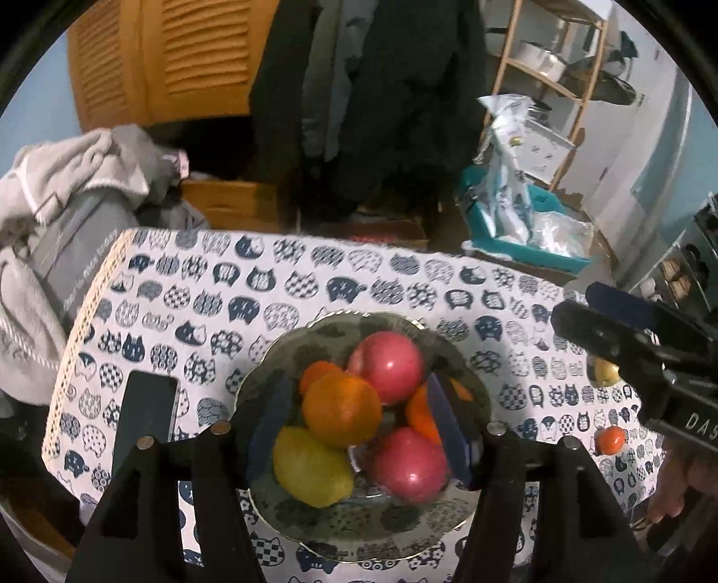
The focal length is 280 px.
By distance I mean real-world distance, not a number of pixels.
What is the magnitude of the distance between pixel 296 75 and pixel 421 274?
0.42 metres

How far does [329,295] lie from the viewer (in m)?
0.34

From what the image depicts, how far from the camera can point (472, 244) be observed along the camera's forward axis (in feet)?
1.70

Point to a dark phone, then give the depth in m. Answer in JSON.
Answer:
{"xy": [146, 413], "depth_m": 0.221}

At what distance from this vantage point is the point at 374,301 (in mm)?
344

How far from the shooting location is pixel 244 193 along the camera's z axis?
68.5cm

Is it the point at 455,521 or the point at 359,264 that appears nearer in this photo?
the point at 455,521

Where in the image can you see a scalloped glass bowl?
[265, 372]

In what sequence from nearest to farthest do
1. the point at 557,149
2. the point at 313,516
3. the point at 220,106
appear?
the point at 313,516 < the point at 220,106 < the point at 557,149

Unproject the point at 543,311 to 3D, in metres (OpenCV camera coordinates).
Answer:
(0.296, 0.013, 0.367)

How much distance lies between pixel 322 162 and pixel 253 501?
57.1 cm

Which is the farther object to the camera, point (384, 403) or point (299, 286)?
point (299, 286)

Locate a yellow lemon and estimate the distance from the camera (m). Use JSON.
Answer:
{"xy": [312, 467], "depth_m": 0.186}

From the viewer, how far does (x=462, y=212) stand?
0.56 m

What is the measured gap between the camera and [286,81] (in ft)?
1.22

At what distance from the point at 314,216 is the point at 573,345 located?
0.76m

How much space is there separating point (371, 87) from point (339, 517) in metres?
0.57

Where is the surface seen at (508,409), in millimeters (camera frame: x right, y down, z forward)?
(175, 123, 266)

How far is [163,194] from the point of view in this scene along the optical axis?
54.4 cm

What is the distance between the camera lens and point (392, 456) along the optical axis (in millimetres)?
194

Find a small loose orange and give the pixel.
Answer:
(610, 441)
